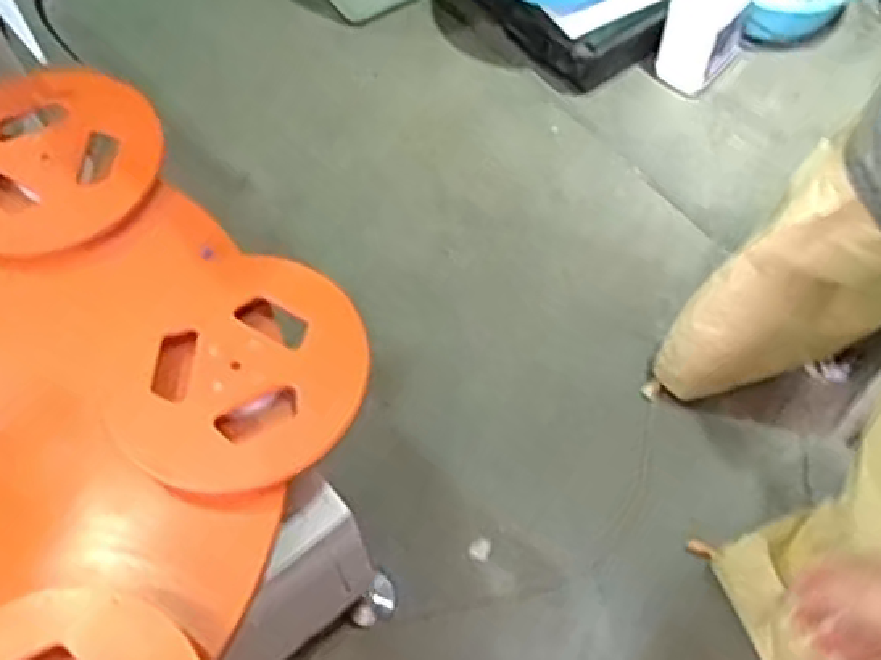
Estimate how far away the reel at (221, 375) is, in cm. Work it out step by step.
Edges: (112, 381), (368, 379)
True size ~ 27.4 cm
Size in pixels = sqrt((368 - 112)**2 + (381 - 379)**2) = 256 px
Focal length ~ 920 px
Depth = focal length * true size / size in pixels = 920 * 27.4 / 256 = 98.5 cm
